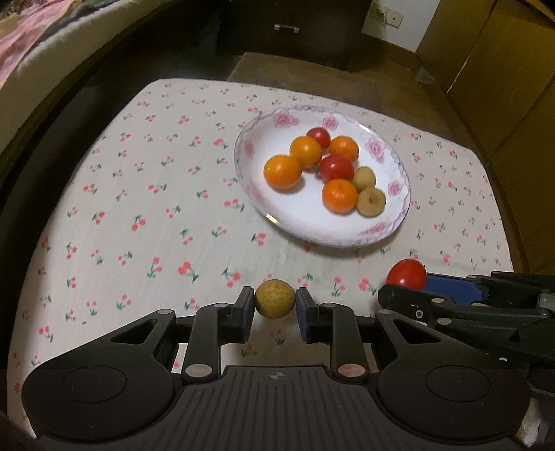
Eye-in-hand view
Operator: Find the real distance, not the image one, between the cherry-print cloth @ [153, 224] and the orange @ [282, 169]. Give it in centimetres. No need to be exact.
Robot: Best guess: 13 centimetres.
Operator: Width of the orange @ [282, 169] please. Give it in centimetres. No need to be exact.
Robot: It measures about 4 centimetres.
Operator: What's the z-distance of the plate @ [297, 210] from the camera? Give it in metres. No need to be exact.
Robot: Looks like 0.25 metres.
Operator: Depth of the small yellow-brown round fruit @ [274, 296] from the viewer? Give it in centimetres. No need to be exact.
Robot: Approximately 14 centimetres.
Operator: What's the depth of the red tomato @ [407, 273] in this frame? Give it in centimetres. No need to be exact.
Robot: Maybe 16 centimetres.
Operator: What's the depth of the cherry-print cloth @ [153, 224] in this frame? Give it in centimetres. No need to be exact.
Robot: Depth: 22 centimetres.
